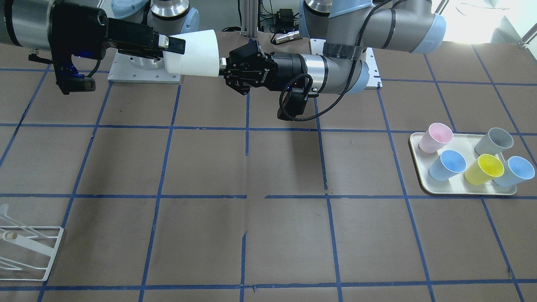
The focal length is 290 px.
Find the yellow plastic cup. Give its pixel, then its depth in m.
(486, 167), 0.884 m
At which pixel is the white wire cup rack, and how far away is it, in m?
(27, 253), 0.744 m
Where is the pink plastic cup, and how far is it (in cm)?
(437, 135), 93.8 cm
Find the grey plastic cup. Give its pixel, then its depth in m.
(496, 141), 0.925 m
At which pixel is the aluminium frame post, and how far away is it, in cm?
(249, 8), 109.2 cm
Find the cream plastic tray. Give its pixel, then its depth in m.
(457, 168), 0.871 m
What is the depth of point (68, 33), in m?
0.409
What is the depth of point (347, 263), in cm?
76.9
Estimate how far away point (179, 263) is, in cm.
75.3
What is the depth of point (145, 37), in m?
0.405
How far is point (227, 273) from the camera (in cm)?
74.6
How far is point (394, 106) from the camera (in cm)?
104.1
